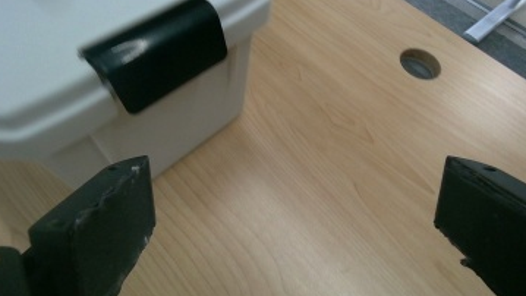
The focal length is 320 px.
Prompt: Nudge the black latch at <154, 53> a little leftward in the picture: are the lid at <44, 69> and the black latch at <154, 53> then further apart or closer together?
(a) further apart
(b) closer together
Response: b

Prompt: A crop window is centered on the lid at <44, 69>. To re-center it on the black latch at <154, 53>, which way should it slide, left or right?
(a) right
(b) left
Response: a

